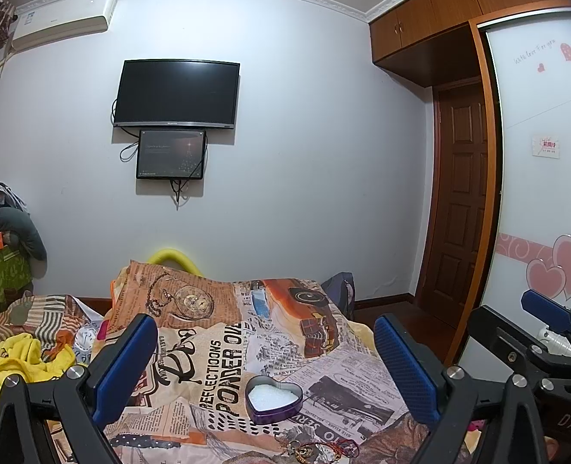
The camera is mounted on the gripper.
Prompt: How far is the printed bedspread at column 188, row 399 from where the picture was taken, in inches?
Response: 13.5 inches

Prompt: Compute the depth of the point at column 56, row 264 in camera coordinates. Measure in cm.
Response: 122.2 centimeters

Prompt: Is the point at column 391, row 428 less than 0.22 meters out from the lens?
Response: No

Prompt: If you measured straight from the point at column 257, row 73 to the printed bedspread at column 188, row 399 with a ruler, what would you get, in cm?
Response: 173.1 centimeters

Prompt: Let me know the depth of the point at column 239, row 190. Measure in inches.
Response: 62.6 inches

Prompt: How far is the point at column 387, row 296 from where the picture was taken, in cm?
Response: 220.5 centimeters

